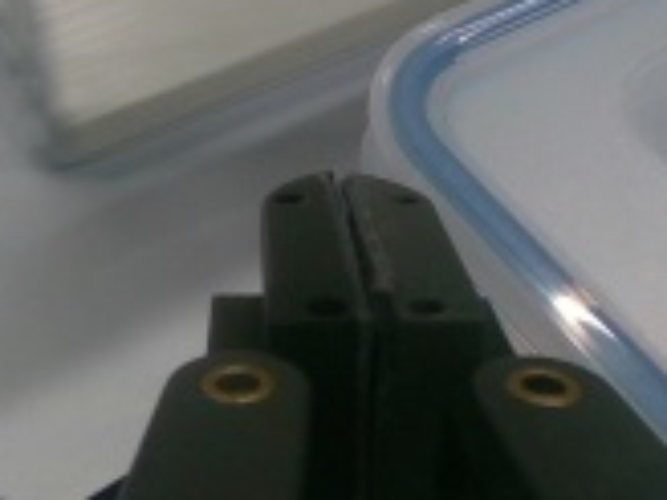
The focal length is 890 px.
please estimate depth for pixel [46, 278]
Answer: 166 mm.
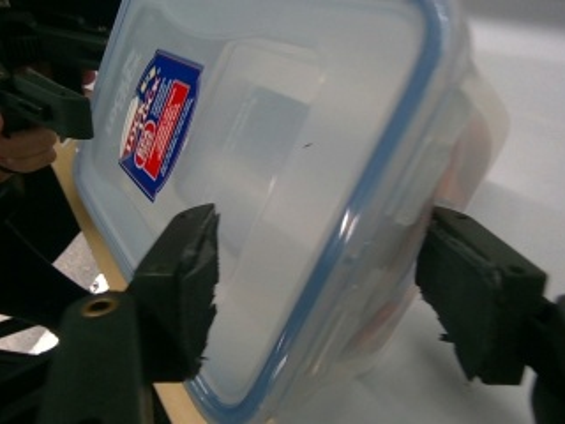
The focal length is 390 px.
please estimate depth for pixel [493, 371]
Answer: 67 mm.
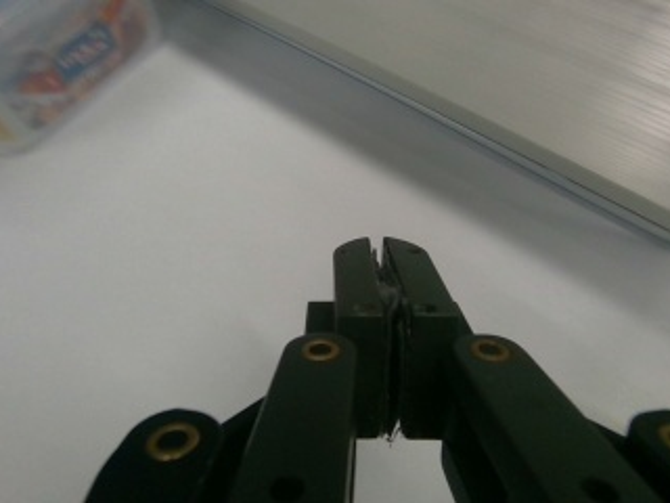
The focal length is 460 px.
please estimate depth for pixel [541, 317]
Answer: 174 mm.
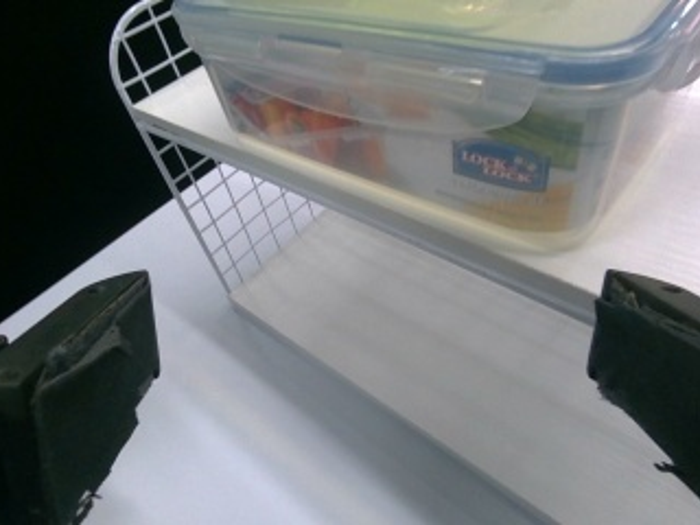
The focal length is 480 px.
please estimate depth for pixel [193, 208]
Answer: 557 mm.
